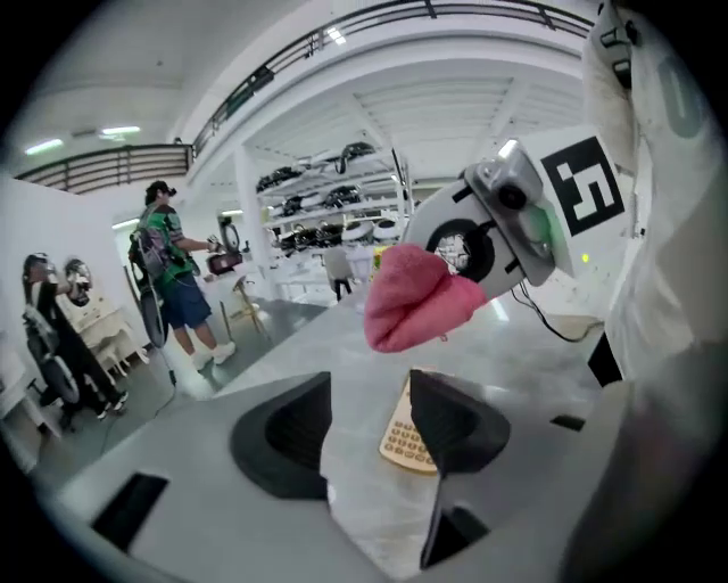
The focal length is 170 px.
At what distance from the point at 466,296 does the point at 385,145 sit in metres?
3.720

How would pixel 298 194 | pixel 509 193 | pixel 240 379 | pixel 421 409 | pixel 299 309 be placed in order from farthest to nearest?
pixel 299 309 > pixel 298 194 > pixel 240 379 > pixel 509 193 > pixel 421 409

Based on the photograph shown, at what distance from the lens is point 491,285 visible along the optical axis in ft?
0.412

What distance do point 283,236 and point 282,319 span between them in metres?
1.223

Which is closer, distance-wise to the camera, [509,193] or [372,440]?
[509,193]

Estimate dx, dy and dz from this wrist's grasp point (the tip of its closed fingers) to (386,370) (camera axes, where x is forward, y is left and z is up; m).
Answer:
(0.188, -0.025, -0.095)

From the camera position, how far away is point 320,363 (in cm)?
32.8

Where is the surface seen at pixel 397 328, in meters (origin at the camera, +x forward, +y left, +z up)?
(0.111, -0.019, -0.026)

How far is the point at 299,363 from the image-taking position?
331 millimetres

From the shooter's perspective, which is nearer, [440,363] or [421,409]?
[421,409]

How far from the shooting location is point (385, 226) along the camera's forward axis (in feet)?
5.256

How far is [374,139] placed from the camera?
2.415m

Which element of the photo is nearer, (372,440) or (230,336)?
(372,440)

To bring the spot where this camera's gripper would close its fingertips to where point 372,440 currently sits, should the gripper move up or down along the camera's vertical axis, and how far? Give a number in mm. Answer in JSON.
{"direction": "down", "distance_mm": 144}

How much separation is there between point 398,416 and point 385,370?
0.338 feet

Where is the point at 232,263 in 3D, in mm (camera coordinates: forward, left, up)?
(1516, 1420, 275)

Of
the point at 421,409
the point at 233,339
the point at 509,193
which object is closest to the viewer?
the point at 421,409

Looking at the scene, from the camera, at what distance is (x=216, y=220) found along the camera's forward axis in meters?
3.732

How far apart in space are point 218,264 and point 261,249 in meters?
0.949

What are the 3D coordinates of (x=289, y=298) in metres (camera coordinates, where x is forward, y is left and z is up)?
(2.734, 1.325, -0.153)

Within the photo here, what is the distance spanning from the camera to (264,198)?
2.054 meters

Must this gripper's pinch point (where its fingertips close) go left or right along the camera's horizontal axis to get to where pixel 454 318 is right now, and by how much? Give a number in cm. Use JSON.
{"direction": "right", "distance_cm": 5.1}

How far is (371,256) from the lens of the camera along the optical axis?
0.440 m

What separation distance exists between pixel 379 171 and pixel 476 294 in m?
2.104

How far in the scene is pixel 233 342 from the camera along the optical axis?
5.246 feet

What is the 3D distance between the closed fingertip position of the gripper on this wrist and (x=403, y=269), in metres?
0.069

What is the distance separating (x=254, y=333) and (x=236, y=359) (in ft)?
1.434
